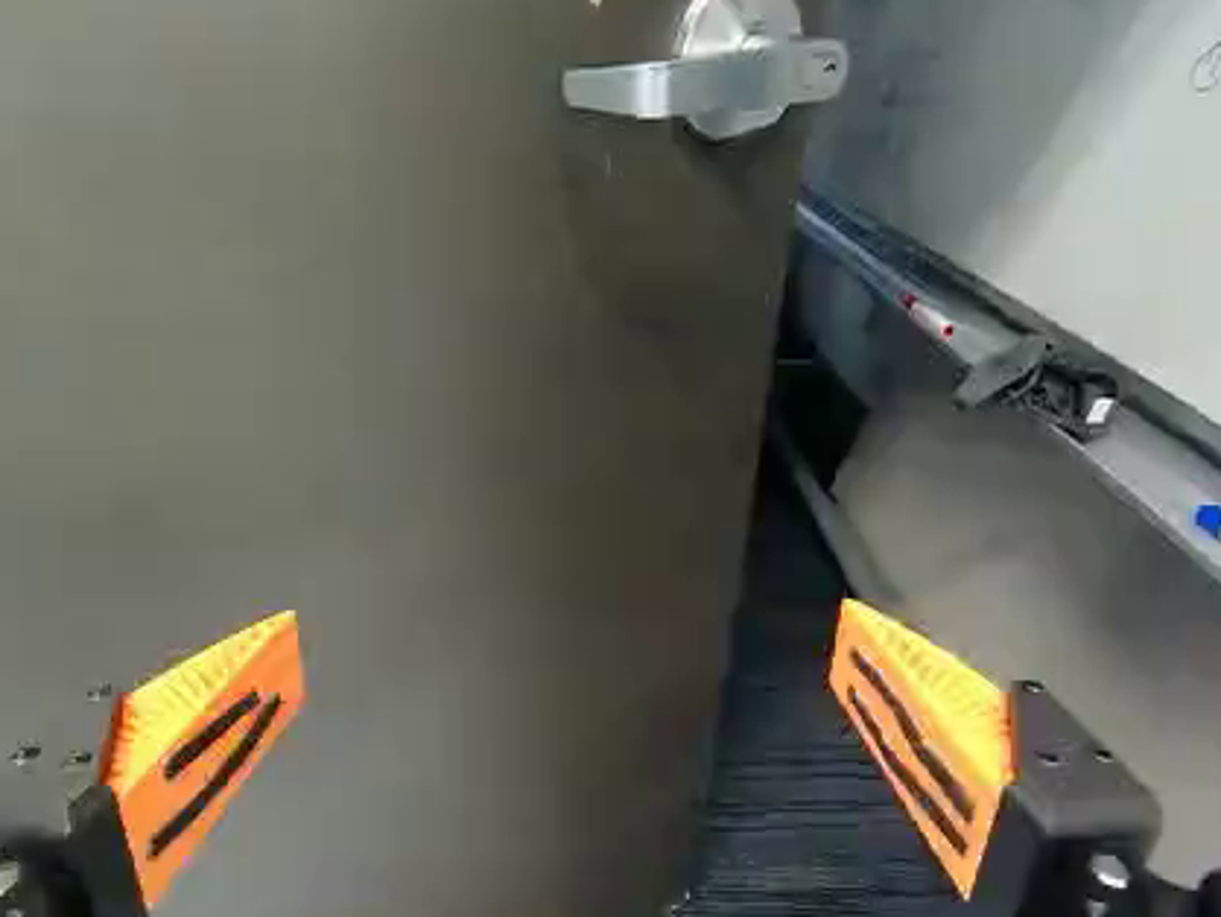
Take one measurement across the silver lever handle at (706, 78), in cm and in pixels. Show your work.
Actual span: about 6.9 cm
Endpoints: (680, 21), (732, 136)
Span in the image = sqrt((732 - 680)^2 + (136 - 21)^2) = 126 px
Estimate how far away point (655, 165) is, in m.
0.41
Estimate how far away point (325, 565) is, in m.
0.43
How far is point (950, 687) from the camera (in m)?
0.14
